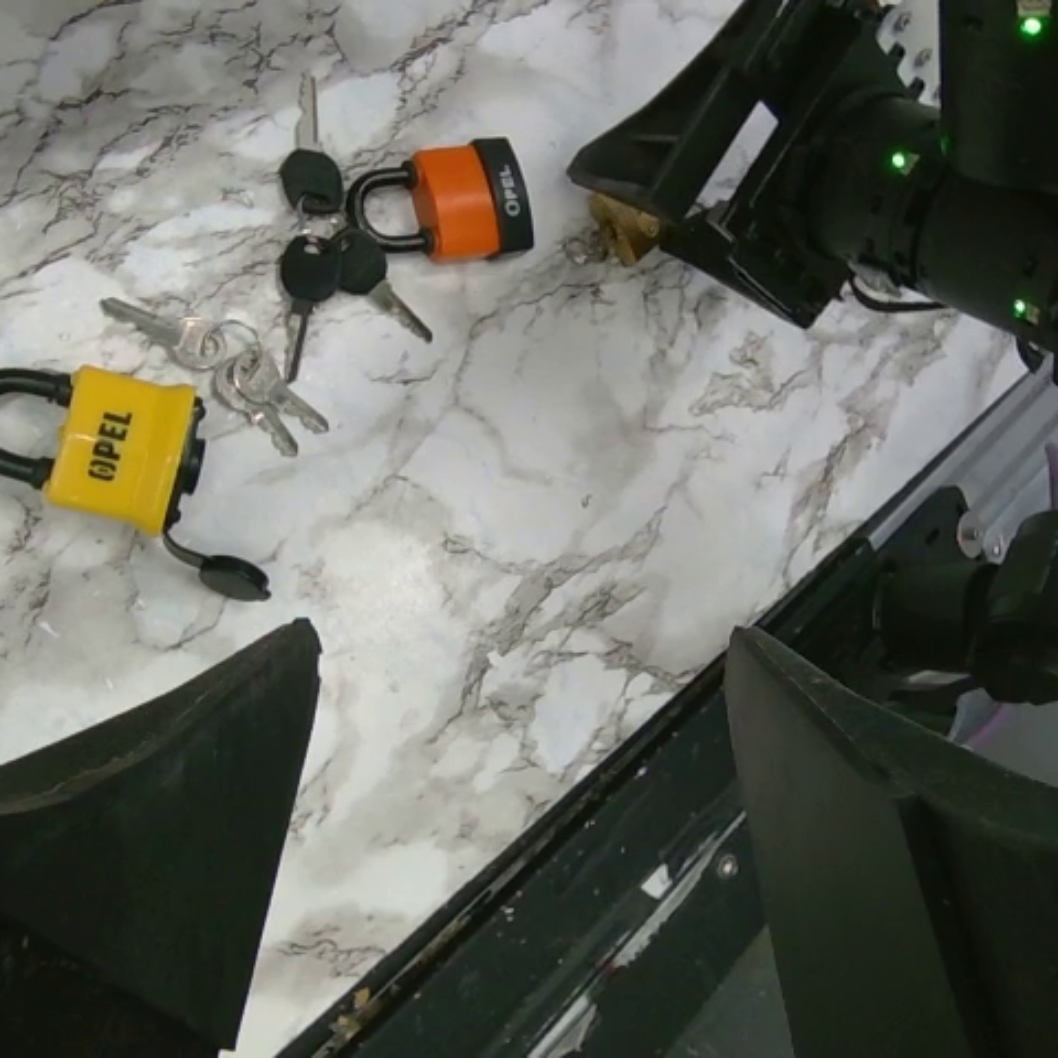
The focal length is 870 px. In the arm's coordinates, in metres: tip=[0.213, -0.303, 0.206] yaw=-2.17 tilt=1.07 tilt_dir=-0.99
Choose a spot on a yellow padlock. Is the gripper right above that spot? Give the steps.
Yellow padlock: at (117, 452)
Going straight down, the gripper lands at: (233, 623)
Offset right in the picture: about -0.043 m
Offset up in the picture: about 0.054 m
Picture right, in the arm's axes = (cos(yaw), sin(yaw)) = (cos(-2.17), sin(-2.17)) = (-0.564, -0.826)
Picture up, in the arm's axes = (-sin(yaw), cos(yaw)) = (0.826, -0.564)
Move = offset right * picture right + offset up * picture up = -0.043 * (-0.564, -0.826) + 0.054 * (0.826, -0.564) = (0.069, 0.005) m
Target = tip + move = (0.213, -0.303) + (0.069, 0.005) = (0.282, -0.298) m
Distance to move = sqrt(0.069^2 + 0.005^2) = 0.069 m
Lined up (within 0.02 m)? 0.069 >= 0.02, so no
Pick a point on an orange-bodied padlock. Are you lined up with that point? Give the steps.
Orange-bodied padlock: at (468, 199)
Going straight down, the gripper lands at: (233, 623)
Offset right in the picture: about 0.077 m
Offset up in the picture: about 0.165 m
Picture right, in the arm's axes = (cos(yaw), sin(yaw)) = (cos(-2.17), sin(-2.17)) = (-0.564, -0.826)
Picture up, in the arm's axes = (-sin(yaw), cos(yaw)) = (0.826, -0.564)
Move = offset right * picture right + offset up * picture up = 0.077 * (-0.564, -0.826) + 0.165 * (0.826, -0.564) = (0.093, -0.157) m
Target = tip + move = (0.213, -0.303) + (0.093, -0.157) = (0.306, -0.460) m
Distance to move = sqrt(0.093^2 + (-0.157)^2) = 0.182 m
Lined up (within 0.02 m)? 0.182 >= 0.02, so no
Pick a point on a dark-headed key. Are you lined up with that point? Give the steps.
Dark-headed key: at (309, 270)
Going straight down, the gripper lands at: (233, 623)
Offset right in the picture: about 0.020 m
Offset up in the picture: about 0.130 m
Picture right, in the arm's axes = (cos(yaw), sin(yaw)) = (cos(-2.17), sin(-2.17)) = (-0.564, -0.826)
Picture up, in the arm's axes = (-sin(yaw), cos(yaw)) = (0.826, -0.564)
Move = offset right * picture right + offset up * picture up = 0.020 * (-0.564, -0.826) + 0.130 * (0.826, -0.564) = (0.096, -0.090) m
Target = tip + move = (0.213, -0.303) + (0.096, -0.090) = (0.309, -0.393) m
Distance to move = sqrt(0.096^2 + (-0.090)^2) = 0.132 m
Lined up (within 0.02 m)? 0.132 >= 0.02, so no
